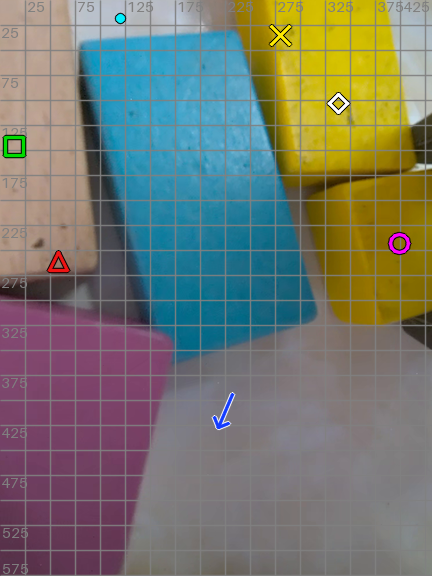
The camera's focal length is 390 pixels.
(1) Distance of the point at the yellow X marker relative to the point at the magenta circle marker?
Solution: 4.9 cm
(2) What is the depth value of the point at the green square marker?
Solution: 6.1 cm
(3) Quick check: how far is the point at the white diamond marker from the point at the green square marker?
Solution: 6.1 cm
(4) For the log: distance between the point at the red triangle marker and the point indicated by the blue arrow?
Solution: 4.7 cm
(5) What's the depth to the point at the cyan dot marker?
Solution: 7.9 cm
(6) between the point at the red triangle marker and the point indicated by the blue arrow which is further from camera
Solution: The point indicated by the blue arrow
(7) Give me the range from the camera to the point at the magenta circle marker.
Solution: 8.0 cm
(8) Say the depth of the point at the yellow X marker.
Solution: 7.6 cm
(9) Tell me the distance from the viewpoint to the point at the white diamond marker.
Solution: 7.9 cm
